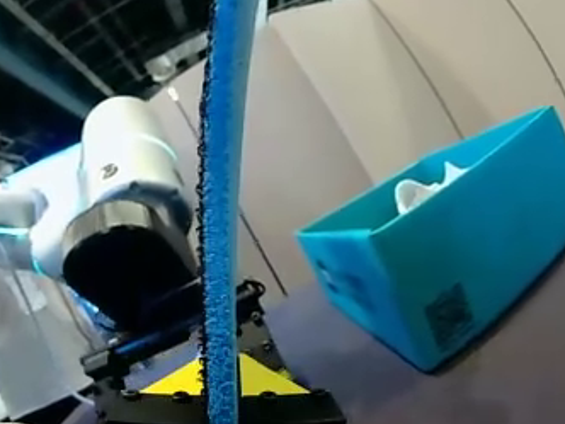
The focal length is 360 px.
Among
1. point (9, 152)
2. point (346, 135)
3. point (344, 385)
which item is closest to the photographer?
point (344, 385)

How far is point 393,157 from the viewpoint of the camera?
6.004 feet

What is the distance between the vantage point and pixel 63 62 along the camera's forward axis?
4582 mm

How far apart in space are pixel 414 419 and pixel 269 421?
0.223 m

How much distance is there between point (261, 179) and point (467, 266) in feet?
5.310

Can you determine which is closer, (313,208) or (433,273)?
(433,273)

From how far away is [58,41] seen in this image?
163.52 inches

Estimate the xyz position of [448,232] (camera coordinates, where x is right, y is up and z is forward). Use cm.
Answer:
(14.3, -1.6, 28.5)

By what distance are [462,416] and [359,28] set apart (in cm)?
217.1

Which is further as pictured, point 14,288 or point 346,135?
point 346,135

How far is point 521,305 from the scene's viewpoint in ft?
0.925

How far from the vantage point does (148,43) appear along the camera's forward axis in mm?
5403

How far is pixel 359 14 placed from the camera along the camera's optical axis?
1.969m

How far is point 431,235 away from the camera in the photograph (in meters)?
0.282

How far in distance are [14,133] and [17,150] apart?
0.335 metres

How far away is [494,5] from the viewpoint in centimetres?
166.6

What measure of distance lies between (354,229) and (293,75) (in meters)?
1.357

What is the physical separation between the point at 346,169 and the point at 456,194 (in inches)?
60.76

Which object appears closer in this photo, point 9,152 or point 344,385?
point 344,385

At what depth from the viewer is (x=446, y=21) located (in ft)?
6.060

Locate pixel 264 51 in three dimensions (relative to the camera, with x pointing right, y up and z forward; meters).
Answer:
(-0.073, 0.858, 1.792)

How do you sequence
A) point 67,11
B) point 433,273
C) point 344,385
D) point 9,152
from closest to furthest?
point 433,273
point 344,385
point 67,11
point 9,152

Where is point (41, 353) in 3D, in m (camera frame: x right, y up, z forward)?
(-0.631, -0.381, 0.745)
